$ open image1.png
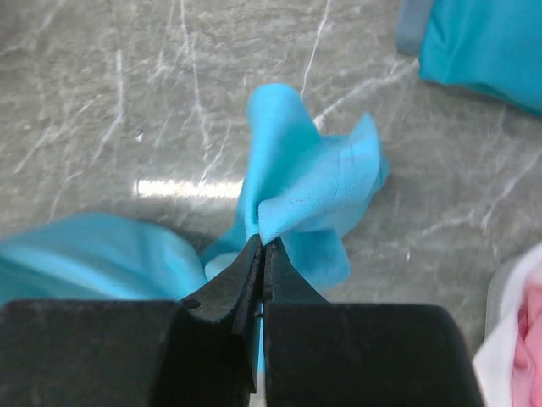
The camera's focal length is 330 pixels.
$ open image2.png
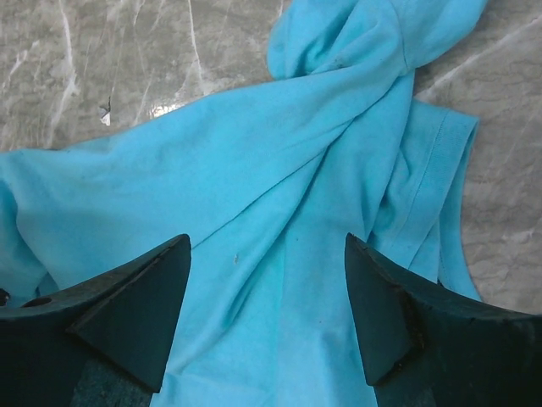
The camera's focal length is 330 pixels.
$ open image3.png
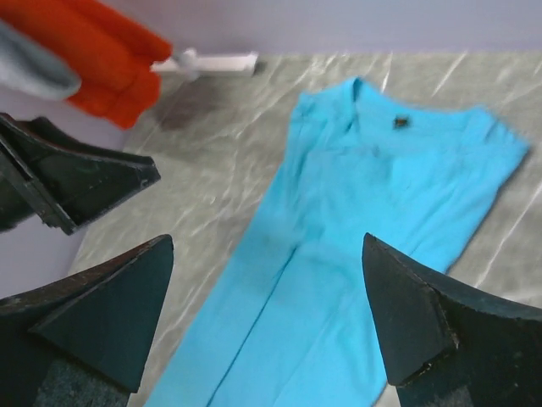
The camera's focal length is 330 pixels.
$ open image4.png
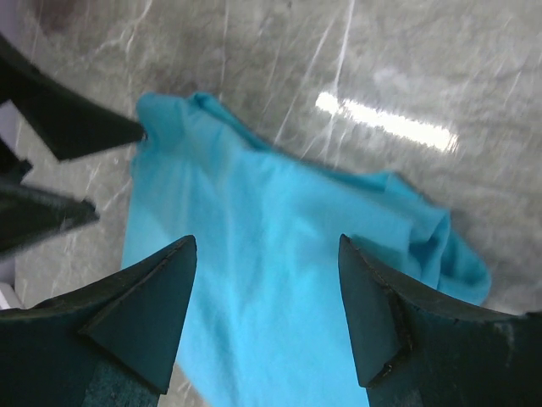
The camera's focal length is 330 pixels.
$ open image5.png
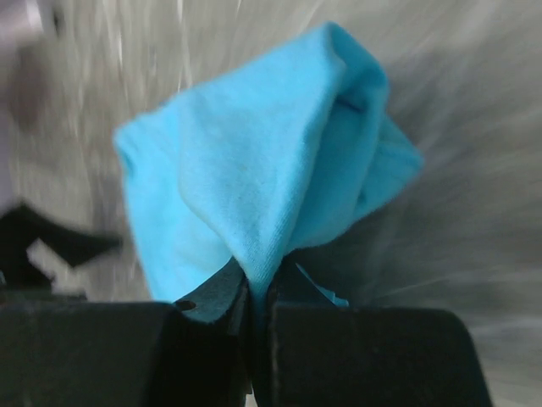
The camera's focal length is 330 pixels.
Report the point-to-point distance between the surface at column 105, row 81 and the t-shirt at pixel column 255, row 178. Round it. 32cm
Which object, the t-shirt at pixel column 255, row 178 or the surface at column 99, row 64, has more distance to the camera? the surface at column 99, row 64
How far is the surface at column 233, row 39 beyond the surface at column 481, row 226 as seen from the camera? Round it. 8cm
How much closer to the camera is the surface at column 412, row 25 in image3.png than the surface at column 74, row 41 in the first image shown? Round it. 7cm
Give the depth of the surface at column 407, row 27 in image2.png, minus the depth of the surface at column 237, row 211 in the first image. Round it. -23cm
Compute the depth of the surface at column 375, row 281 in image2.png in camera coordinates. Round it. 10cm
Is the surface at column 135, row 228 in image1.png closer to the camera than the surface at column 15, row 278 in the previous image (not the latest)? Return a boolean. true
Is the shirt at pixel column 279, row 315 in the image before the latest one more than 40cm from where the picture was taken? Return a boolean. false
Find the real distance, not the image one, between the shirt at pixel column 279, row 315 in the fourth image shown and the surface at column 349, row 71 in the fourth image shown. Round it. 15cm
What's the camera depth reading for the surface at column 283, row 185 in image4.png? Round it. 20cm
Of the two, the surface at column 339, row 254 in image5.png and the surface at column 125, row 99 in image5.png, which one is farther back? the surface at column 125, row 99 in image5.png
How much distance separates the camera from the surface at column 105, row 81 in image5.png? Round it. 36cm
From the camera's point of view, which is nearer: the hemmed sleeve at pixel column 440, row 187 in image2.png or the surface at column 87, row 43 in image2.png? the hemmed sleeve at pixel column 440, row 187 in image2.png
